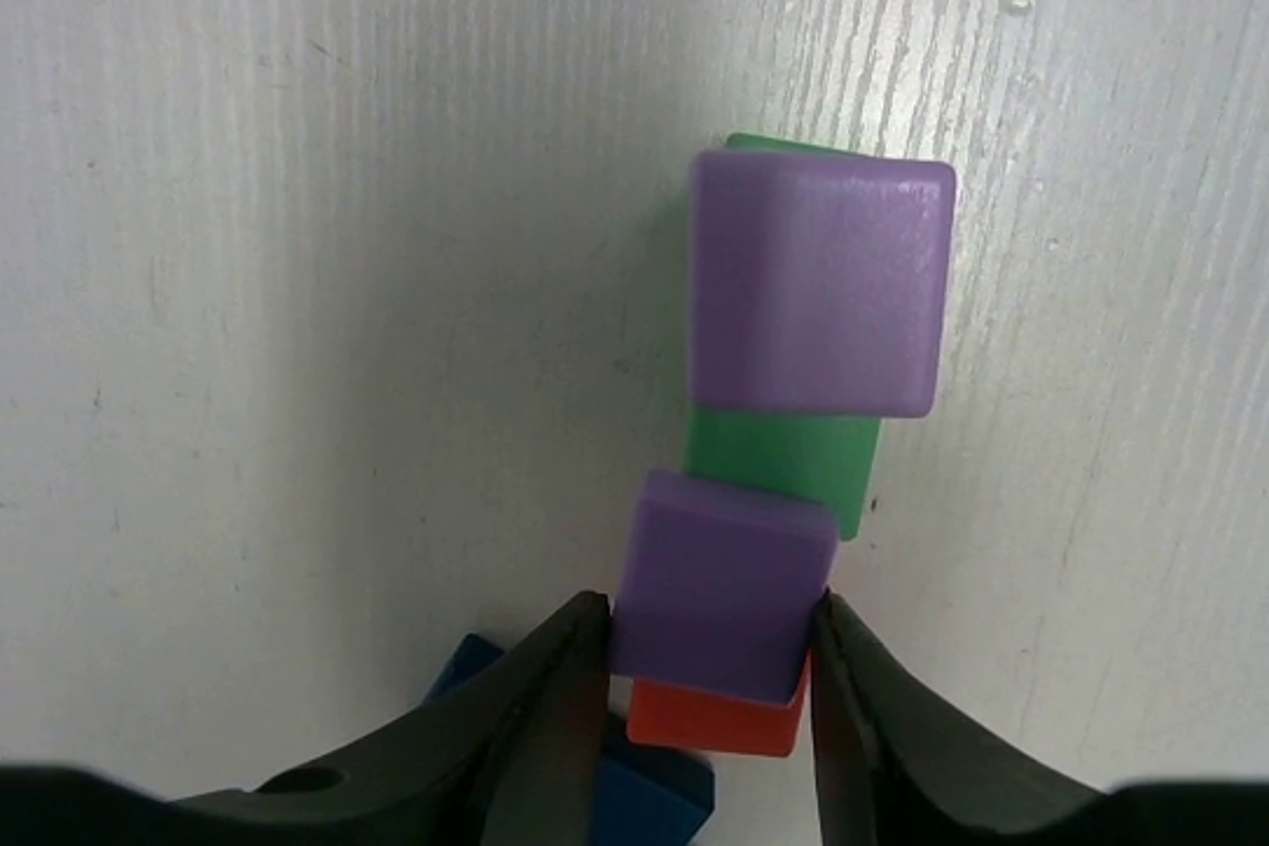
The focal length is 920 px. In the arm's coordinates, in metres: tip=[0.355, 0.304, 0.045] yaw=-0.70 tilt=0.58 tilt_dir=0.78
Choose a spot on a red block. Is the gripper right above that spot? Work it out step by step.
Red block: at (706, 720)
Spot straight below the gripper: (709, 613)
Error right in the image ≈ -0.001 m
Error up in the image ≈ -0.022 m
Image right, in the arm's axes = (cos(yaw), sin(yaw)) = (cos(-0.70), sin(-0.70)) = (0.765, -0.644)
Image up, in the arm's axes = (-sin(yaw), cos(yaw)) = (0.644, 0.765)
Move = error right × image right + error up × image up = -0.001 × (0.765, -0.644) + (-0.022) × (0.644, 0.765) = (-0.015, -0.016) m
Target = tip + move = (0.355, 0.304) + (-0.015, -0.016) = (0.340, 0.288) m
Distance to move = √((-0.015)² + (-0.016)²) = 0.022 m
Lined up (within 0.02 m)? 0.022 ≥ 0.02, so no
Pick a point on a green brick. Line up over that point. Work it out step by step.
Green brick: at (795, 470)
Spot straight below the gripper: (709, 613)
Error right in the image ≈ 0.013 m
Error up in the image ≈ 0.024 m
Image right, in the arm's axes = (cos(yaw), sin(yaw)) = (cos(-0.70), sin(-0.70)) = (0.765, -0.644)
Image up, in the arm's axes = (-sin(yaw), cos(yaw)) = (0.644, 0.765)
Move = error right × image right + error up × image up = 0.013 × (0.765, -0.644) + 0.024 × (0.644, 0.765) = (0.025, 0.010) m
Target = tip + move = (0.355, 0.304) + (0.025, 0.010) = (0.380, 0.314) m
Distance to move = √(0.025² + 0.010²) = 0.027 m
Lined up before the move (within 0.02 m)? 0.027 ≥ 0.02, so no
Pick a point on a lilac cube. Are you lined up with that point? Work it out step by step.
Lilac cube: at (823, 286)
Spot straight below the gripper: (709, 613)
Error right in the image ≈ 0.012 m
Error up in the image ≈ 0.054 m
Image right, in the arm's axes = (cos(yaw), sin(yaw)) = (cos(-0.70), sin(-0.70)) = (0.765, -0.644)
Image up, in the arm's axes = (-sin(yaw), cos(yaw)) = (0.644, 0.765)
Move = error right × image right + error up × image up = 0.012 × (0.765, -0.644) + 0.054 × (0.644, 0.765) = (0.044, 0.034) m
Target = tip + move = (0.355, 0.304) + (0.044, 0.034) = (0.399, 0.338) m
Distance to move = √(0.044² + 0.034²) = 0.056 m
Lined up (within 0.02 m)? 0.056 ≥ 0.02, so no
